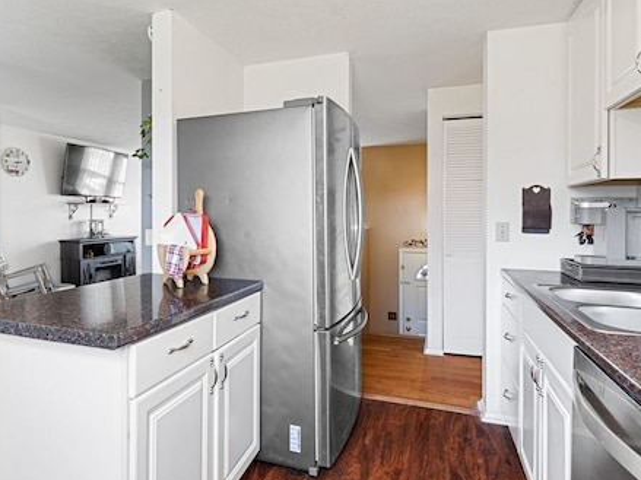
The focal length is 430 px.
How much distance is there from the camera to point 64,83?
10.6ft

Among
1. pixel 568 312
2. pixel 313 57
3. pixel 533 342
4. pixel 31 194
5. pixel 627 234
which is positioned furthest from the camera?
pixel 31 194

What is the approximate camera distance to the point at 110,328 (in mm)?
1150

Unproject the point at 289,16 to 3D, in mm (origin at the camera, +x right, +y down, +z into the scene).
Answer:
(-171, -1207, 2250)

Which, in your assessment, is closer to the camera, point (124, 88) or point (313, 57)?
point (313, 57)

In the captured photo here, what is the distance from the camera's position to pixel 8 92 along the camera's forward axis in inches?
135

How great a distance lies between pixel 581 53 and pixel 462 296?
7.26ft

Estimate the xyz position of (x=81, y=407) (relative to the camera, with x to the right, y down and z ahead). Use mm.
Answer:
(-679, 474, 1175)

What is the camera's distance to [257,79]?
2981 millimetres

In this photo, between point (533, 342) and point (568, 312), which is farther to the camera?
point (533, 342)

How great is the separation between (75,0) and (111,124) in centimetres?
304

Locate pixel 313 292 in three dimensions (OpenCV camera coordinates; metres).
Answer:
(-0.04, 0.23, 1.93)

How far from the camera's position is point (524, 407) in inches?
78.4

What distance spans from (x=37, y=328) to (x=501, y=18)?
260 centimetres

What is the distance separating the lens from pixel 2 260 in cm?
410

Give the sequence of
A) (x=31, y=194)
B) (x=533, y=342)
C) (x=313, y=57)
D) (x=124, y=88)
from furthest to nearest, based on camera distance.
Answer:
(x=31, y=194) → (x=124, y=88) → (x=313, y=57) → (x=533, y=342)

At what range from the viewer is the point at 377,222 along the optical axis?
671 cm

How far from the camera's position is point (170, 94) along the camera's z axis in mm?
2110

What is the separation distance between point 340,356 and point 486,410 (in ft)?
3.54

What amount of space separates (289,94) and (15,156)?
3.60 m

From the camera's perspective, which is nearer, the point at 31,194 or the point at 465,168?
the point at 465,168

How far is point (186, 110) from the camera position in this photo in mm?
2241

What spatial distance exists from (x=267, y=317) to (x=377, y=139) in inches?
178
